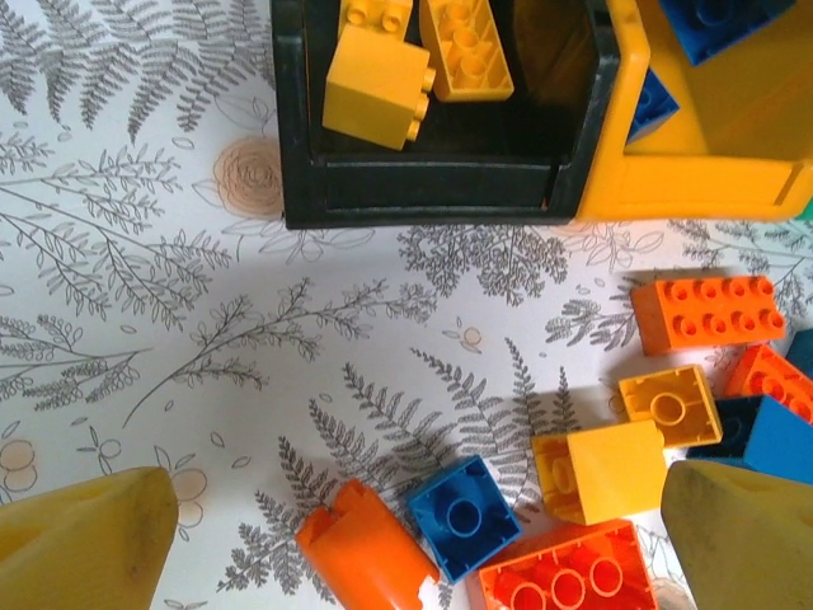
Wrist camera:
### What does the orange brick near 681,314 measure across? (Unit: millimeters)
Looks like 30 mm.

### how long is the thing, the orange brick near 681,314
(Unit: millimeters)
Probably 66 mm.

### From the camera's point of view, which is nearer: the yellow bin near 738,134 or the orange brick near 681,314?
The orange brick, it seems.

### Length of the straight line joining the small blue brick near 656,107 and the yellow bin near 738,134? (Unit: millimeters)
58 mm or so.

